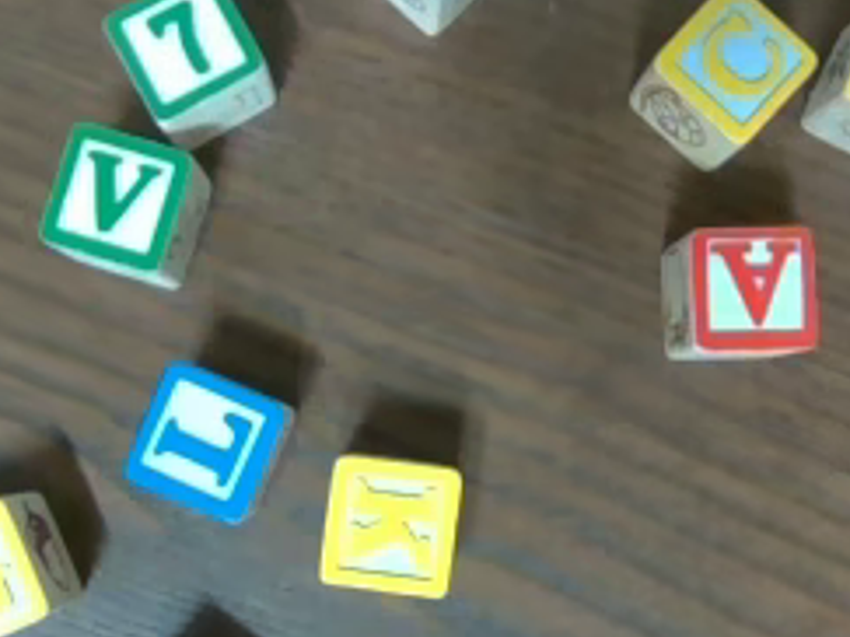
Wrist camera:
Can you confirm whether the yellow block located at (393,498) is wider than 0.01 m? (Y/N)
Y
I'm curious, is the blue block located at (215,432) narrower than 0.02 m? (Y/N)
N
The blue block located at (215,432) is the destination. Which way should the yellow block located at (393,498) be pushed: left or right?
left
